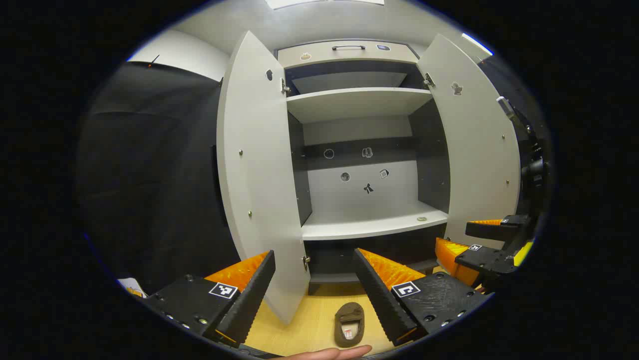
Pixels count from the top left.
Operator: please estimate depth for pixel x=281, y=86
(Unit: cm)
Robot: 34.2 cm
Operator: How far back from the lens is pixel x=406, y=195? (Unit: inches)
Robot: 21.5 in
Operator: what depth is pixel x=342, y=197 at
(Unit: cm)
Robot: 58.5 cm
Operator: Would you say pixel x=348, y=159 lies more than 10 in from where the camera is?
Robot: yes
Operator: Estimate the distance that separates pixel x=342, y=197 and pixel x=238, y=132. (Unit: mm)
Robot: 464 mm
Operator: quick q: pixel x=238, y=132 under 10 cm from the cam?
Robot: no
